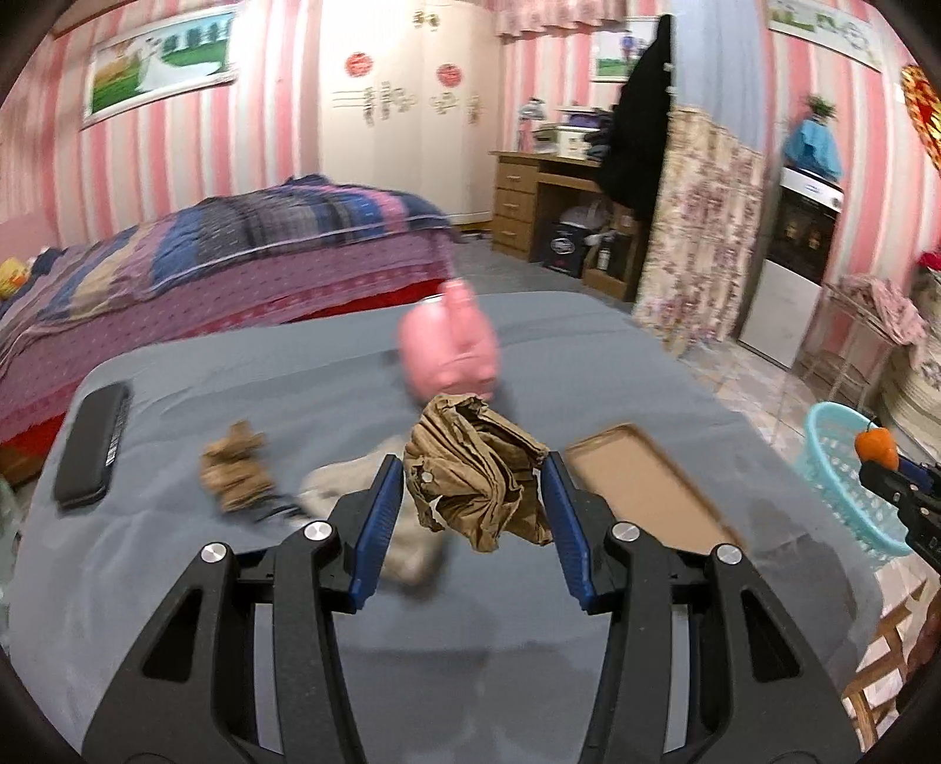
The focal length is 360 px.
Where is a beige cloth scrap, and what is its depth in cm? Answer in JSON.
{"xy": [469, 457], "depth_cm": 11.4}
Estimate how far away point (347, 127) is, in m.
1.929
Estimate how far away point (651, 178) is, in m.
1.304
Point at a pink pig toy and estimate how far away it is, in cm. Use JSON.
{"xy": [449, 351], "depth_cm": 25.9}
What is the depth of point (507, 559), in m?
0.186
